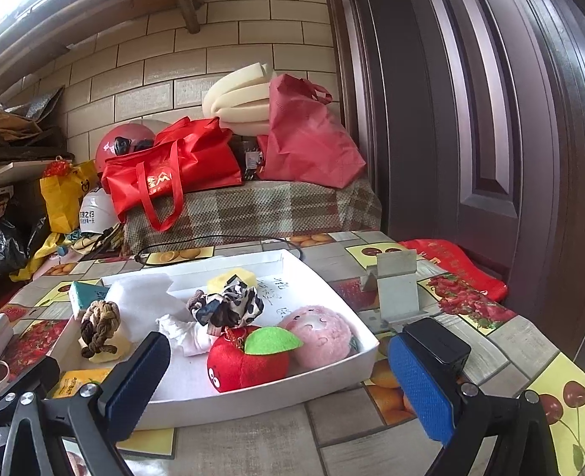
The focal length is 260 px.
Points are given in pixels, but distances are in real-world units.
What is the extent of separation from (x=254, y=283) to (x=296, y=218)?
36.1 centimetres

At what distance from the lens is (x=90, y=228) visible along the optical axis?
2.191 ft

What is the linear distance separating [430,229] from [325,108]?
48.4 centimetres

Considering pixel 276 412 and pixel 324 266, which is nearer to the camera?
pixel 276 412

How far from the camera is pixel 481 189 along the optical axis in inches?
20.90

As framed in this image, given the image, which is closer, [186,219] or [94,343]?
[94,343]

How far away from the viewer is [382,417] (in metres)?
0.16

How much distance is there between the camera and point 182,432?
0.14m

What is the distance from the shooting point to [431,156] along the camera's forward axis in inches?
27.16

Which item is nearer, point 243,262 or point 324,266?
point 243,262

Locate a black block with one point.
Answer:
(436, 346)

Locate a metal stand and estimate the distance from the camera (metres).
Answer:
(396, 291), 0.290 metres

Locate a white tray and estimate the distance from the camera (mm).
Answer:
(325, 380), 174 mm

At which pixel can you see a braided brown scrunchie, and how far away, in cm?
(99, 323), 18.3 cm

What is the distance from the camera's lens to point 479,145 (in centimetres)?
51.0

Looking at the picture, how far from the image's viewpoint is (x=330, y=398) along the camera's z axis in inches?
7.19

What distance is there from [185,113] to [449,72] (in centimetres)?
92.3

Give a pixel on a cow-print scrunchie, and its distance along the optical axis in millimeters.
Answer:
(232, 306), 189 millimeters

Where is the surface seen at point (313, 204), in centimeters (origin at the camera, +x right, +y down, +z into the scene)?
(5.4, -8.5, 66.6)

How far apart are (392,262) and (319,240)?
27.7cm

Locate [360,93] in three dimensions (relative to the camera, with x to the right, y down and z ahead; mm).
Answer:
(223, -467, 728)

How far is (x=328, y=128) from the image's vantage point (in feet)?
2.12

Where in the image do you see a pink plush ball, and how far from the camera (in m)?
(316, 337), 0.202 m
